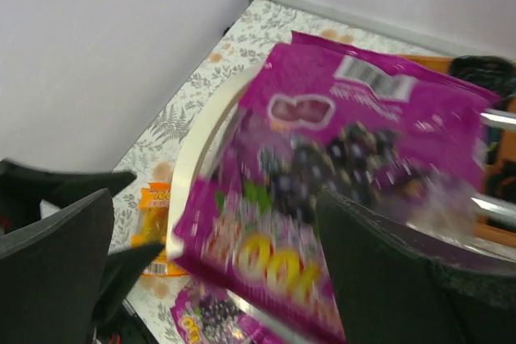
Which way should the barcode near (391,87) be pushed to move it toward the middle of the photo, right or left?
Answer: Left.
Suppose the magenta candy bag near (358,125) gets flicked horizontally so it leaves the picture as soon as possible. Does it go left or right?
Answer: Right.
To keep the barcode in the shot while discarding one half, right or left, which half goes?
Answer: Left.
